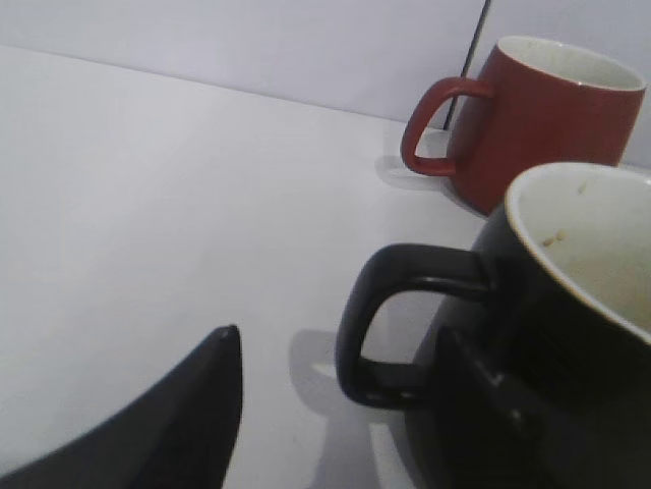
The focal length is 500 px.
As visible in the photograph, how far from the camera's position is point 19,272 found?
194mm

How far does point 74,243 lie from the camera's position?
211mm

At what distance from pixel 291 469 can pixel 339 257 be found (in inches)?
4.05

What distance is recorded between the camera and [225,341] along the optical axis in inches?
4.21

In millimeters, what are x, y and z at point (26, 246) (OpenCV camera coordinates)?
(-122, 8, 205)

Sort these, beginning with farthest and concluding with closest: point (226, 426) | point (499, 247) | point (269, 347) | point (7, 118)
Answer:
point (7, 118) > point (269, 347) > point (499, 247) > point (226, 426)

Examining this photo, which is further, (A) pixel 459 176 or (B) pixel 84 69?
(B) pixel 84 69

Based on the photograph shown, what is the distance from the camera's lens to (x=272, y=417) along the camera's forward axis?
0.529 ft

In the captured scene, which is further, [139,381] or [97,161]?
[97,161]

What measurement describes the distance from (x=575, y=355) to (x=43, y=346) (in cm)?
16.0

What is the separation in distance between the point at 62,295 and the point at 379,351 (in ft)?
0.395

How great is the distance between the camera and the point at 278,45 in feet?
1.158

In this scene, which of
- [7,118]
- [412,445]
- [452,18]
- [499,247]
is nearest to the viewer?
[499,247]

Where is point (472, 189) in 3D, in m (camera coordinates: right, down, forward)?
(0.082, -0.020, 0.281)

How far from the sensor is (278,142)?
1.037 ft

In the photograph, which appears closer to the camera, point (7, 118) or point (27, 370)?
point (27, 370)

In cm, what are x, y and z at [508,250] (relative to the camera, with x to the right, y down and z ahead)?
(4.3, 0.6, 12.0)

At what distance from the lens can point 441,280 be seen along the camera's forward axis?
0.399 ft

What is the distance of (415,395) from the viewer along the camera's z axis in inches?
5.58

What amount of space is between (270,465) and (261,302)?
6.7 centimetres

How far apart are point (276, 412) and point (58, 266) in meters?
0.106

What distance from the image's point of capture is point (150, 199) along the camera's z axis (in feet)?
0.804

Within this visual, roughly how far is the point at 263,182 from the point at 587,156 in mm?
167
